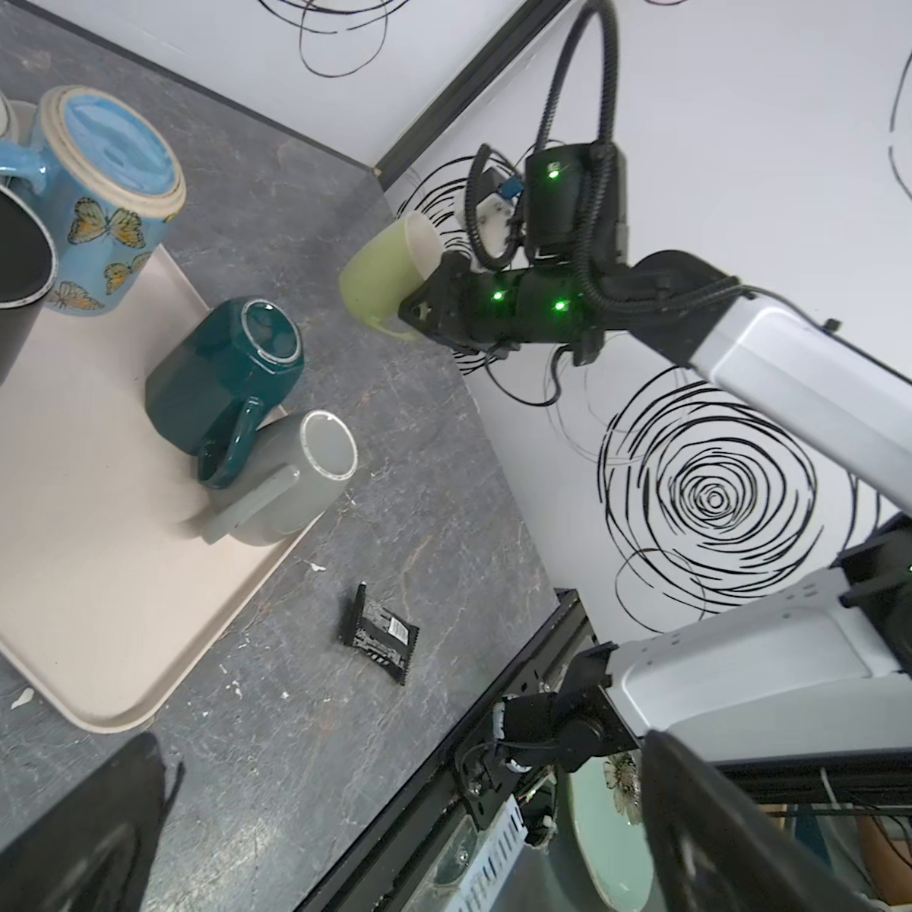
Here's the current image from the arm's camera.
[request] After turning the picture upside down, would the butterfly mug at pixel (93, 169) end up nearer the top edge than the glossy grey ceramic mug at pixel (301, 463)?
[reply] No
[request] Were the glossy grey ceramic mug at pixel (301, 463) swapped with the butterfly mug at pixel (93, 169), would the glossy grey ceramic mug at pixel (301, 463) move toward the right side of the frame?
[reply] No
[request] Measured horizontally, which side edge of the photo is a shorter distance from the teal mug at pixel (215, 387): left or right?
[reply] Left
[request] From which side should air be blown at the teal mug at pixel (215, 387) to move it away from the photo's middle, left or right?
[reply] Right
